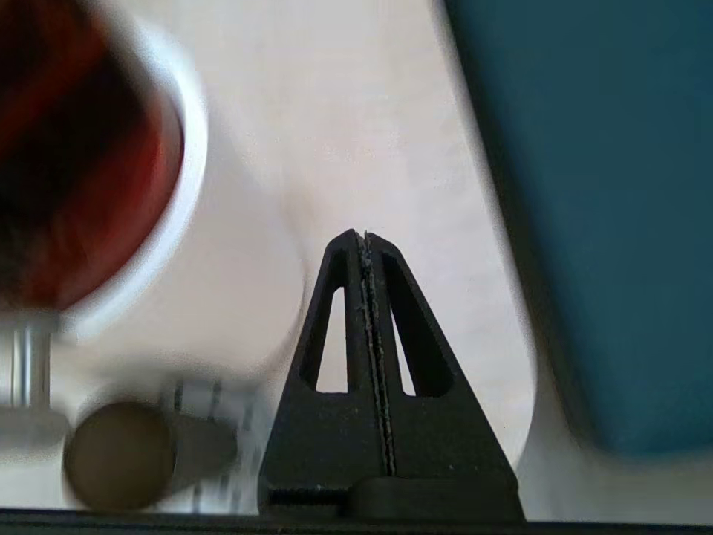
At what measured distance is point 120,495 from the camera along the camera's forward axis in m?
0.244

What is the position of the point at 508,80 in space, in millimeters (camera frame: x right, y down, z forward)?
(236, -293, 771)

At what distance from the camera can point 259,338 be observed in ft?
1.169

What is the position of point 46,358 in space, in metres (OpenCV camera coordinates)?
(-0.134, 0.039, 0.196)

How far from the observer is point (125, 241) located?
0.666 feet

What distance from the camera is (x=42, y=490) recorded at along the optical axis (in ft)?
1.371

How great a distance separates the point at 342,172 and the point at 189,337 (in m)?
0.253

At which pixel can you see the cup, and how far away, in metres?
[121,455], 0.251 metres

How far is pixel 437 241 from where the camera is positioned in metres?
0.437

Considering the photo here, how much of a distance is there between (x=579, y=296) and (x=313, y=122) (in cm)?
42.1

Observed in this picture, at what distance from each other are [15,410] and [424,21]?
19.76 inches

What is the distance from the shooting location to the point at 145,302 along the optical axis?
0.683 feet

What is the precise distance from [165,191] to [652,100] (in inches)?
29.78

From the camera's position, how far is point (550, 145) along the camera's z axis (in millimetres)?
729

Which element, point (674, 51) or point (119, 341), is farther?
point (674, 51)

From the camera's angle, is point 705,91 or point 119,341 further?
point 705,91

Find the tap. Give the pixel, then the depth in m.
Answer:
(16,427), 0.176 m

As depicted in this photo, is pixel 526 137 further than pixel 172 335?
Yes

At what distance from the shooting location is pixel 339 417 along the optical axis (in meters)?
0.075
